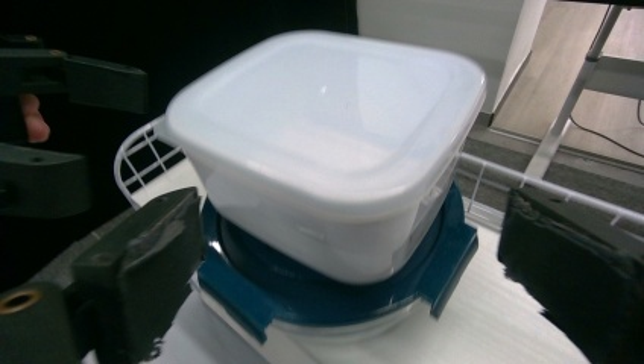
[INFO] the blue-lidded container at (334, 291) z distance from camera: 14.9cm
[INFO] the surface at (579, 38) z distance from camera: 215.4cm
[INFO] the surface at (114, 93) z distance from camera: 18.3cm
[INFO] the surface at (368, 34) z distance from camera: 170.1cm
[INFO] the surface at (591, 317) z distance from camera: 6.4cm
